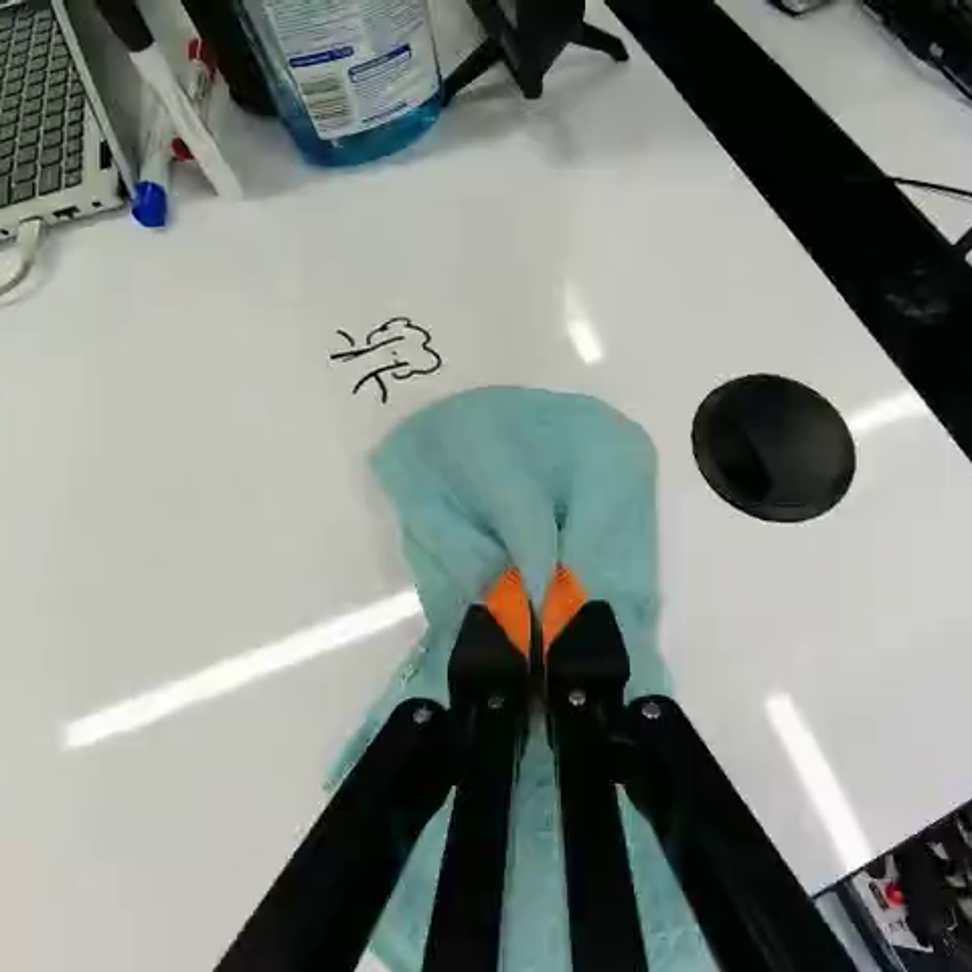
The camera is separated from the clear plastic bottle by 29.2 cm.
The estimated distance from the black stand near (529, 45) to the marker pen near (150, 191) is 26.1 cm.
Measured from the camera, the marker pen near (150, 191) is 31.3 cm away.
